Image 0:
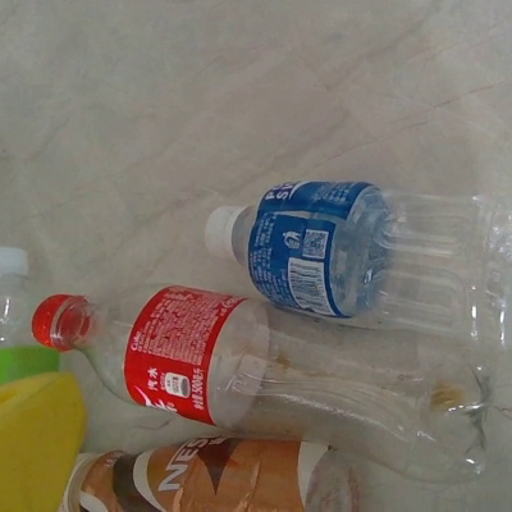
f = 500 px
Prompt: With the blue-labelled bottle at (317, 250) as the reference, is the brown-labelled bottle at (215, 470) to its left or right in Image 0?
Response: Left.

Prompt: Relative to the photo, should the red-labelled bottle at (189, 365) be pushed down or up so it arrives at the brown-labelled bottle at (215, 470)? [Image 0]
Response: Down.

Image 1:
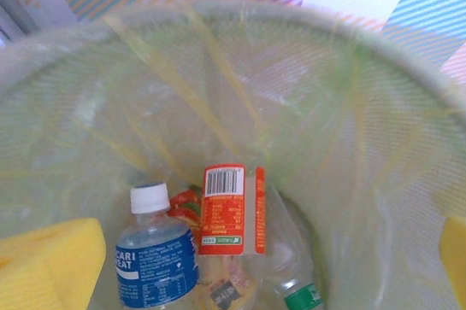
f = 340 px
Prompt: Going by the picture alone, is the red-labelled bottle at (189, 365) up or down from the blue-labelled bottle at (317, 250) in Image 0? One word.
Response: Down.

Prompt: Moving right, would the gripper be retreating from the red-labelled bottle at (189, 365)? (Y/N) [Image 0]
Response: Y.

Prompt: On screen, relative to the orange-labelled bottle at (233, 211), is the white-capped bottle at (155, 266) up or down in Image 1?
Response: Down.

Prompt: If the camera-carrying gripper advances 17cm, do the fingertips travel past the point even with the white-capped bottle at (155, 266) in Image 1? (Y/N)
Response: Y.

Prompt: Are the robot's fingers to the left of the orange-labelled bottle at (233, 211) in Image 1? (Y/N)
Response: N.

